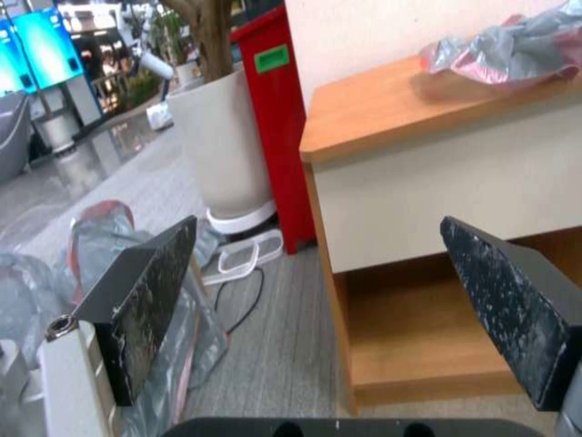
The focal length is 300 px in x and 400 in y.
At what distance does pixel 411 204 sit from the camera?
0.408 metres

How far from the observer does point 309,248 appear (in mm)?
1058

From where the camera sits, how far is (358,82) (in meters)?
0.590

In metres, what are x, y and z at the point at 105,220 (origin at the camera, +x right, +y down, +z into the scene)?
(-0.460, 0.004, 0.730)

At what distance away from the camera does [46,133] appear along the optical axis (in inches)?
190.49

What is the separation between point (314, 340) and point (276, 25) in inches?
25.13

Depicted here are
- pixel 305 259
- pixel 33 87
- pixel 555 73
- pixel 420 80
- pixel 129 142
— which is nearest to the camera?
pixel 555 73

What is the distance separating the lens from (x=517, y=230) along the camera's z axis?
40.3cm

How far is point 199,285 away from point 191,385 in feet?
0.708

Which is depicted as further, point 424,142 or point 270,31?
point 270,31

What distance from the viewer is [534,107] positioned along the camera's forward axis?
13.39 inches

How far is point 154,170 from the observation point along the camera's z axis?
2.581 meters

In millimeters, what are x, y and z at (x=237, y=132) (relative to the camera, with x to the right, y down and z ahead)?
(-186, -221, 1025)

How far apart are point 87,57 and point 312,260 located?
234.95 inches

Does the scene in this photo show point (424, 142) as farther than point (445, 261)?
No

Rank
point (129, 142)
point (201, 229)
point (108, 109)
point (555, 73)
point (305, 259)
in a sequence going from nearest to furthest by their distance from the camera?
point (555, 73), point (305, 259), point (201, 229), point (129, 142), point (108, 109)

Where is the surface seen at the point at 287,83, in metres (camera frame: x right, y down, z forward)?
(-0.010, -0.292, 0.859)

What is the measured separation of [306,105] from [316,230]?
35.6cm

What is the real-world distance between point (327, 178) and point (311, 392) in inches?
16.71

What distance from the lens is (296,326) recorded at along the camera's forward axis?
820 mm

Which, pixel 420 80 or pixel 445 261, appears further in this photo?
pixel 445 261

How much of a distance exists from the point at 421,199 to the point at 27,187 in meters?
4.856

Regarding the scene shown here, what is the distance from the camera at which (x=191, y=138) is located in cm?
104.5
